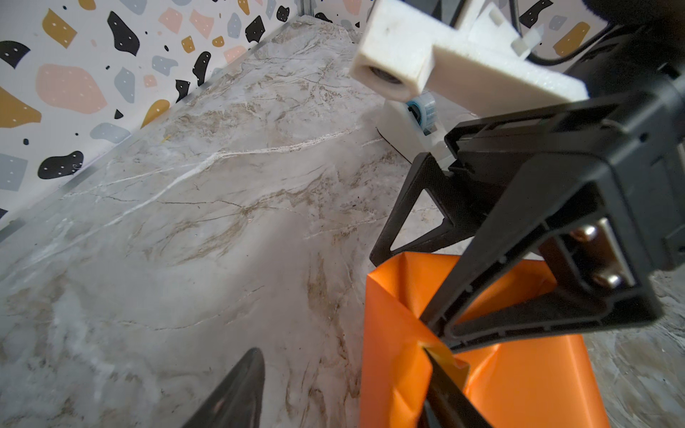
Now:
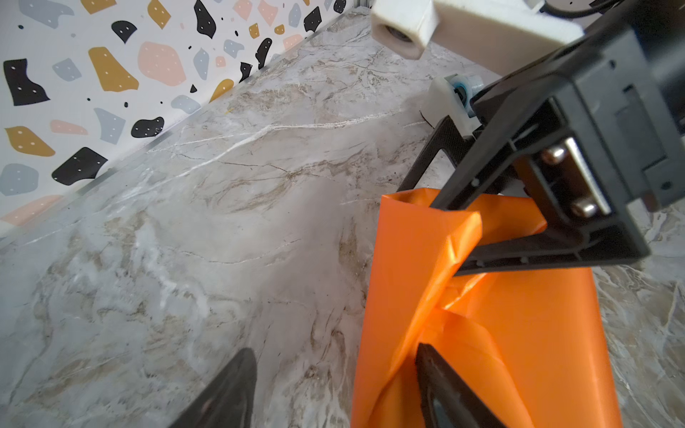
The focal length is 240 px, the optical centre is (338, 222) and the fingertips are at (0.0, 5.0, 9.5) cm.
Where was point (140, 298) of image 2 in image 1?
[66, 393]
